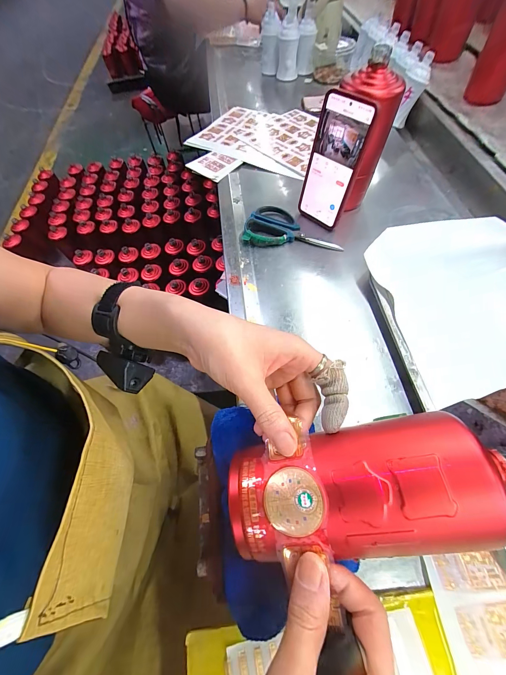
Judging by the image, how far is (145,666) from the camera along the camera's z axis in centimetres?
27.2

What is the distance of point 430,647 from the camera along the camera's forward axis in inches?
8.72

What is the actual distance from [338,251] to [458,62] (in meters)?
0.85

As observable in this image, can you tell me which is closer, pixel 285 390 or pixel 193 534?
pixel 285 390

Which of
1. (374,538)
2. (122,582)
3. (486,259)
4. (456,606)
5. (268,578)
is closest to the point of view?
(374,538)

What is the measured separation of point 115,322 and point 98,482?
14.6cm

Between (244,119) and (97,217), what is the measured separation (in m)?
0.86

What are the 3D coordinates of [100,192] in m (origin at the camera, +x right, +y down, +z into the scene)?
(-0.724, -0.687, 1.285)

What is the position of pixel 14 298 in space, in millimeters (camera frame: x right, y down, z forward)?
(-218, -35, 247)

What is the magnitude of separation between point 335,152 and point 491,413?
15.22 inches

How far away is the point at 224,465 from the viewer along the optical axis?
237 millimetres

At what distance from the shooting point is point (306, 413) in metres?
0.22

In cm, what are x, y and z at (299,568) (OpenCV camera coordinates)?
(2.9, 14.1, 16.6)

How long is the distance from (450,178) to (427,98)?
220mm

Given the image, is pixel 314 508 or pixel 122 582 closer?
pixel 314 508

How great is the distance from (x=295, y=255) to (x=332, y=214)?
9.6cm

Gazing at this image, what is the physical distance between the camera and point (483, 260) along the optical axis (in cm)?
39.0

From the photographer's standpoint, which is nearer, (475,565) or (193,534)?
(475,565)

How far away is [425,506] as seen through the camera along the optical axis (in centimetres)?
16.4

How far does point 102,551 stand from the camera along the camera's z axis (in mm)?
166

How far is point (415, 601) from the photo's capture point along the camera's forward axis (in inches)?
9.19

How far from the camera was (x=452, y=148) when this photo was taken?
540mm

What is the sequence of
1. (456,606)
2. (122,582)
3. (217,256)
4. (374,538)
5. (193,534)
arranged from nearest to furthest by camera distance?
(374,538), (456,606), (122,582), (193,534), (217,256)
